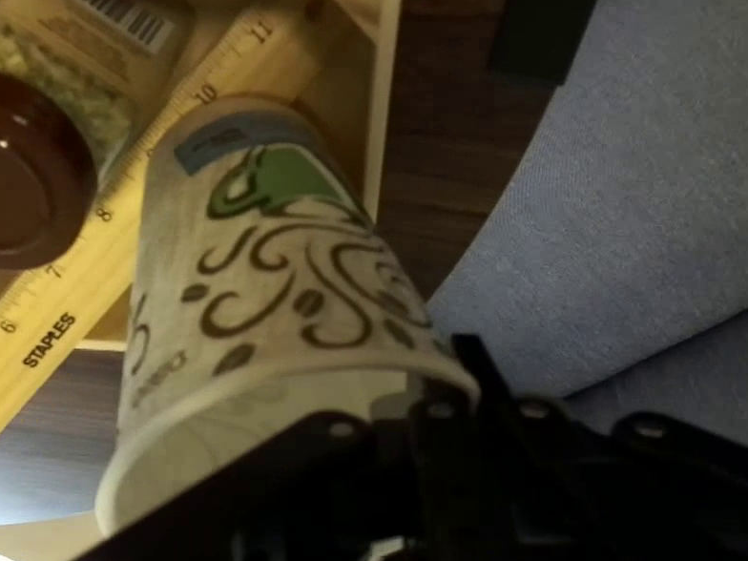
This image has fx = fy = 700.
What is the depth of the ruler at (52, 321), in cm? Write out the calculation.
True size ~ 2.7 cm
Endpoints: (11, 286), (76, 342)
Size in the image = sqrt((76 - 11)**2 + (342 - 286)**2) = 86 px
Distance = focal length * true size / size in the image = 700 * 2.7 / 86 = 22.0 cm
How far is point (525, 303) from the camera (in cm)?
111.0
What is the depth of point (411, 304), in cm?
14.9
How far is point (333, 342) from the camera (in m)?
0.128
